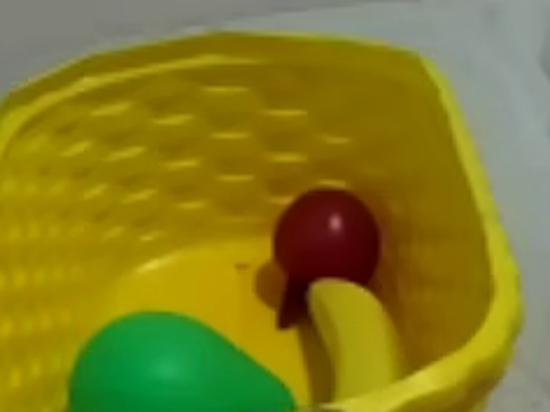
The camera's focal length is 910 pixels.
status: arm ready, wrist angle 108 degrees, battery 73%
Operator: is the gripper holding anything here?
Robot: nothing that can be seen
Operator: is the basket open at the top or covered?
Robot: open at the top
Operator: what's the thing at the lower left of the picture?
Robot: a green pear-shaped toy
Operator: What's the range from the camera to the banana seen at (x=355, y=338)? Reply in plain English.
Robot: Around 34.8 cm.
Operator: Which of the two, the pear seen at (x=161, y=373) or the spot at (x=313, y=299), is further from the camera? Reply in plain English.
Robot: It's the spot at (x=313, y=299).
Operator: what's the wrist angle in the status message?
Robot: 108 degrees
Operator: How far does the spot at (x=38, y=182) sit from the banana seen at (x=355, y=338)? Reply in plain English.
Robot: About 15.1 cm.
